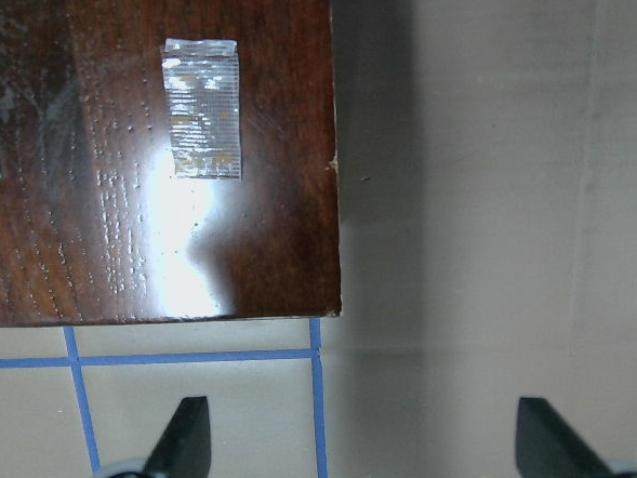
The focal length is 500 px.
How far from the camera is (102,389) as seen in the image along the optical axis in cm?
48.1

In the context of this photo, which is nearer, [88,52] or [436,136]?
[88,52]

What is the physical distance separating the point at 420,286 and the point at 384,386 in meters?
0.10

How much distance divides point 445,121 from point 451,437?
30.0 centimetres

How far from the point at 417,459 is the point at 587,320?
0.684 ft

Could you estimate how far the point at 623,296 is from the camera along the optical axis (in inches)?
18.00

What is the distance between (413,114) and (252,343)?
249mm

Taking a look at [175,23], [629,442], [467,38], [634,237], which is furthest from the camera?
[629,442]

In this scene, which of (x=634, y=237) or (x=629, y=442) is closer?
(x=634, y=237)

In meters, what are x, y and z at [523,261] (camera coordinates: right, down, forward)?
(0.178, 0.019, 0.438)

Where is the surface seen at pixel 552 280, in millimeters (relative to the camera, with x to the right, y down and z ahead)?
(205, 37, 443)

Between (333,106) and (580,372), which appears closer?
(333,106)

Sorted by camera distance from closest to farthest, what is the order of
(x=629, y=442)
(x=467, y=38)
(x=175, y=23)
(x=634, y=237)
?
(x=175, y=23)
(x=467, y=38)
(x=634, y=237)
(x=629, y=442)

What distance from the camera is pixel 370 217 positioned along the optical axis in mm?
432

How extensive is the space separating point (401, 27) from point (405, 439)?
373 mm

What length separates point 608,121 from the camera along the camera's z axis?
0.41 m

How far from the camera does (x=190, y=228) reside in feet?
0.76

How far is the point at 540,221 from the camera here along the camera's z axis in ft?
1.41

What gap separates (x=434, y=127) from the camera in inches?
16.19

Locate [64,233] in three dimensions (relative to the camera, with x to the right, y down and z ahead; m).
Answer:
(-0.119, -0.003, 0.233)

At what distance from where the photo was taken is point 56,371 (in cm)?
47.7

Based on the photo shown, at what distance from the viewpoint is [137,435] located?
0.49 meters

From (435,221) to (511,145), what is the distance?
86 mm
